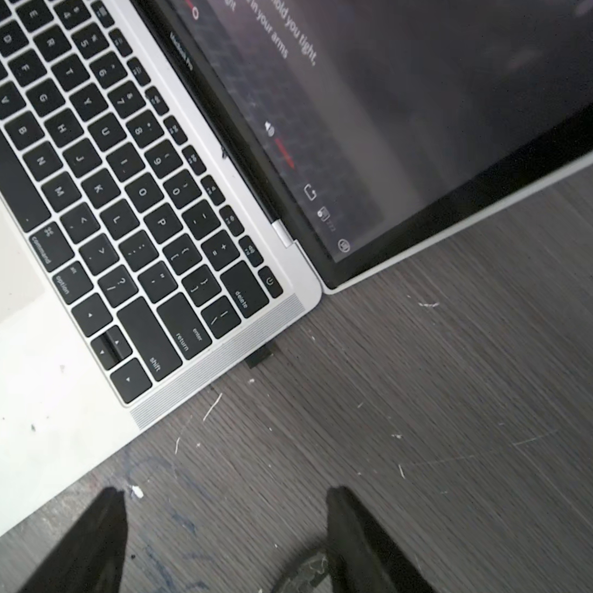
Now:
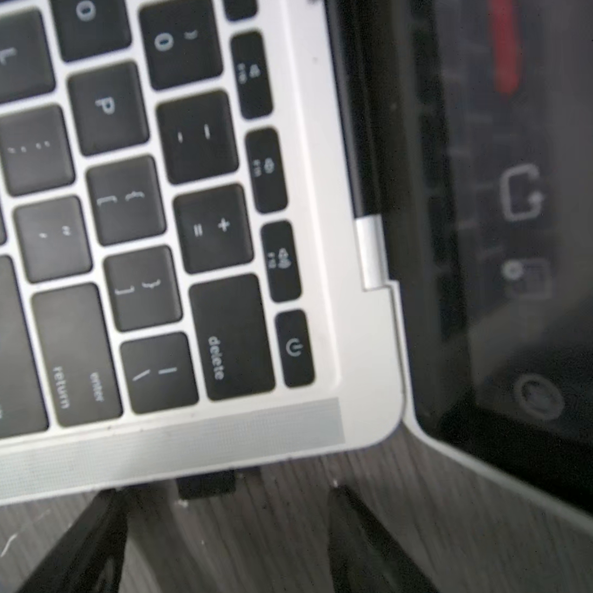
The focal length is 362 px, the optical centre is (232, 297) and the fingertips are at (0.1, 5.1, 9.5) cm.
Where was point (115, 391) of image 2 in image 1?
[205, 333]
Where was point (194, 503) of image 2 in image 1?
[256, 375]
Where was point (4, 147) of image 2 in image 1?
[126, 254]
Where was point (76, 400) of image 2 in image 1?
[190, 344]
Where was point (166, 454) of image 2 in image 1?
[236, 350]
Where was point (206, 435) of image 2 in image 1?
[250, 334]
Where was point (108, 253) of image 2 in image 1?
[182, 277]
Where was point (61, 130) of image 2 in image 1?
[147, 238]
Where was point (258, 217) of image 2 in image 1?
[235, 238]
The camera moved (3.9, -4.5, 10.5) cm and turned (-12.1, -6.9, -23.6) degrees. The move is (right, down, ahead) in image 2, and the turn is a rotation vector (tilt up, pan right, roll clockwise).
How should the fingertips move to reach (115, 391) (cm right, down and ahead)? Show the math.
Match in image 1: (205, 333)
Lens distortion: small
With the camera's turn undone = (205, 333) rotated by (12.1, 6.9, 23.6) degrees = (251, 253)
Parallax in y = 253 - 391 = -138 px
Pixels from centre = 253 - 297 = -44 px
Depth = (focal length × move down - pixels from centre × move ahead) / parallax = (362 × (-4.5) - (-44) × 10.5) / (-138) = (-1629 - (-462)) / (-138) = -1167 / (-138) = 8.5 cm
Right of the camera ≈ -2.7 cm
Down from the camera ≈ 2.0 cm
From the fingertips = (right, down, depth) - fingertips = (-2.7, 2.0, 8.5) - (0.1, 5.1, 9.5) = (-2.8, -3.1, -1.0) cm
If I closed now, would that point be between the fingertips? no
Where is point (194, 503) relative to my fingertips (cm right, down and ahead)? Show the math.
Match in image 1: (256, 375)
Lens distortion: small
With the camera's turn undone = (256, 375) rotated by (12.1, 6.9, 23.6) degrees = (281, 312)
Parallax in y = 312 - 503 = -191 px
Pixels from centre = 312 - 297 = 15 px
Depth = (focal length × move down - pixels from centre × move ahead) / parallax = (362 × (-4.5) - 15 × 10.5) / (-191) = (-1629 - 157.5) / (-191) = -1786.5 / (-191) = 9.4 cm
Right of the camera ≈ -1.0 cm
Down from the camera ≈ 5.0 cm
From the fingertips = (right, down, depth) - fingertips = (-1.0, 5.0, 9.4) - (0.1, 5.1, 9.5) = (-1.1, -0.1, -0.1) cm
If I closed now, would that point be between the fingertips? yes
